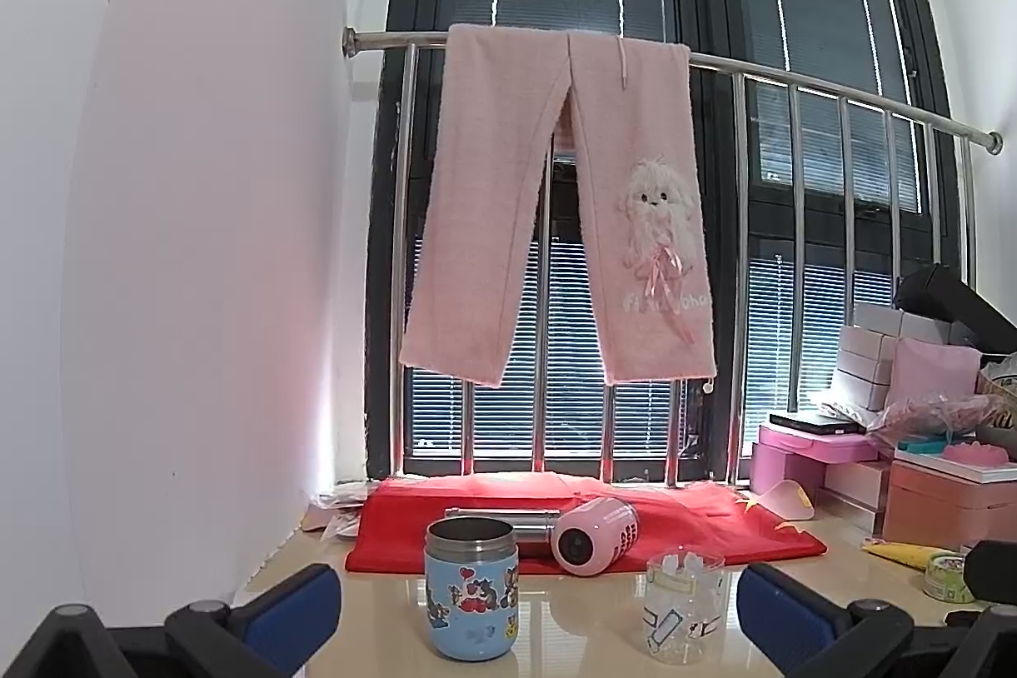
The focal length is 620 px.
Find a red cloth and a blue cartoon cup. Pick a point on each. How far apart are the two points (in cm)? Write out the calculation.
Red cloth: at (711, 519), depth: about 92.9 cm
Blue cartoon cup: at (471, 560), depth: about 48.4 cm
Gap in the image plane: about 31.9 cm
Depth gap = 92.9 - 48.4 = 44.5 cm
Distance = sqrt(gap in the image plane^2 + depth gap^2) = sqrt(31.9^2 + 44.5^2) = 54.8 cm
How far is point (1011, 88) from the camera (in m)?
1.030
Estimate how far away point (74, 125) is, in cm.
26.8
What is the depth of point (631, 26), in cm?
115.3
